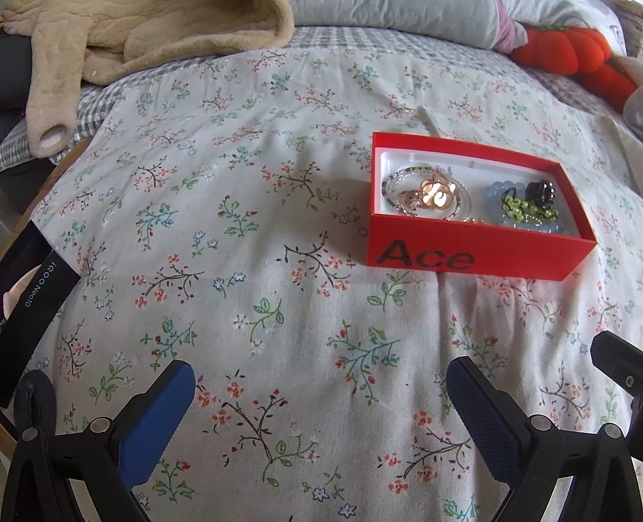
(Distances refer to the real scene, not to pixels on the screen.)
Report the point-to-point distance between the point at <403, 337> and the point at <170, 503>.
Approximately 18.7 centimeters.

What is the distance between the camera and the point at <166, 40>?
Estimated at 49.4 centimeters.

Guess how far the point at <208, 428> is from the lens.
Maybe 15.1 centimeters.

